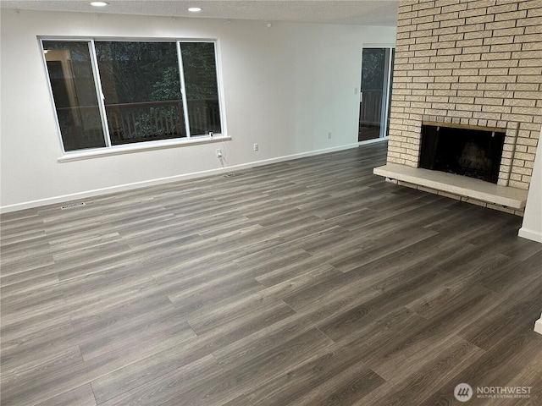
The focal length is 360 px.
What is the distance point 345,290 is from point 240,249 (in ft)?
3.69

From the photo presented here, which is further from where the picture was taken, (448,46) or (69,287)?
(448,46)

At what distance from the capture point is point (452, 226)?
369cm

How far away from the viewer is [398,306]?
2.44m

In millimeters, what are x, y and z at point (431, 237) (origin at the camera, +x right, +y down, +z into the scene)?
(1553, 332, 3451)

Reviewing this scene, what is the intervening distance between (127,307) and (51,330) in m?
0.48

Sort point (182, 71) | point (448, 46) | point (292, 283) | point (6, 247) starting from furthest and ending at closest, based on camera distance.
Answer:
point (182, 71), point (448, 46), point (6, 247), point (292, 283)

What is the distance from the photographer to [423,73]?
4.61 metres

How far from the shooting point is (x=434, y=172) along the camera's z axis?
4.65 metres

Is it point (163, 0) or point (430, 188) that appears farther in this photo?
point (430, 188)

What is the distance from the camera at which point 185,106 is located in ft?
18.3

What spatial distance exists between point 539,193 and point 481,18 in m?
2.06

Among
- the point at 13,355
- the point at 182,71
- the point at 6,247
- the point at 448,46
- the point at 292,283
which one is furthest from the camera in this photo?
the point at 182,71

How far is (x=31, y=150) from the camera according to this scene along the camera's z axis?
4523 mm

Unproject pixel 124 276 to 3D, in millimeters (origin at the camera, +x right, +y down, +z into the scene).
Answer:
(-1230, 613, 2984)

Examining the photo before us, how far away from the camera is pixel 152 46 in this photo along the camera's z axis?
5.15 m

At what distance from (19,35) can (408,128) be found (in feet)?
16.4

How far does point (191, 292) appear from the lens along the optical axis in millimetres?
2715

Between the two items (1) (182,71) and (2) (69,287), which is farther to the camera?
(1) (182,71)

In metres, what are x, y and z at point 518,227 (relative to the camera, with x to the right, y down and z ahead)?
(2.51, 0.24, 3.61)

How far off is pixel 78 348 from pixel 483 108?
14.8 feet

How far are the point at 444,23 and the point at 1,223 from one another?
19.0ft

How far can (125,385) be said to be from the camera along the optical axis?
1888mm
